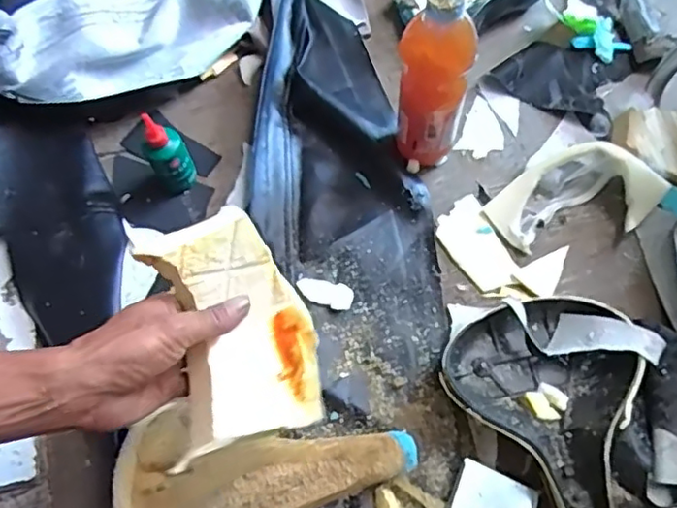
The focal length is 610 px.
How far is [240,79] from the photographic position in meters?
0.76

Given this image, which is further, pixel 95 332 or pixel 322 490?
pixel 322 490

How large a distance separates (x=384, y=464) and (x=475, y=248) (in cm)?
26.1

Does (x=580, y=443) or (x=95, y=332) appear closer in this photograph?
(x=95, y=332)

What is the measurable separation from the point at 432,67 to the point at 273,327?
291 mm

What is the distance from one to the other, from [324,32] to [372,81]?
9.0 cm

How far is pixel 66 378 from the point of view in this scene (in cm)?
39.2

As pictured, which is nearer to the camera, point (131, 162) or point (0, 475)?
point (0, 475)

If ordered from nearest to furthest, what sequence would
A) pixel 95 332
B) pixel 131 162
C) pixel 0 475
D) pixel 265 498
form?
pixel 95 332
pixel 265 498
pixel 0 475
pixel 131 162

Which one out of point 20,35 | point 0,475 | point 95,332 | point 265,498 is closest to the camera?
point 95,332

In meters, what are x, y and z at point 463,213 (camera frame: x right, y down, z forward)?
(0.138, -0.045, 0.682)

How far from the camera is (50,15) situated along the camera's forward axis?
0.68 m

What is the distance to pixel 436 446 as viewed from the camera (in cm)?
59.0

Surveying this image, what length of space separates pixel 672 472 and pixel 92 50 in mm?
730

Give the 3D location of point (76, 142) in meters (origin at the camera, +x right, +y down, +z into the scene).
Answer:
(-0.294, -0.126, 0.689)

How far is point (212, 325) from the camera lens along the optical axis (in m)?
0.44

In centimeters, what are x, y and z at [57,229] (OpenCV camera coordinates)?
(-29.1, -2.6, 63.7)

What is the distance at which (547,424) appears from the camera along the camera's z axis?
0.58 meters

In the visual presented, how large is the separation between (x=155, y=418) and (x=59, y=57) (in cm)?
41.5

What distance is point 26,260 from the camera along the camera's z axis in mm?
638

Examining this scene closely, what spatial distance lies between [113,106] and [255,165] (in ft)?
0.59

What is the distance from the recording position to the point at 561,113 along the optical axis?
28.89 inches

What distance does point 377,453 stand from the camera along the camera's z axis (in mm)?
525
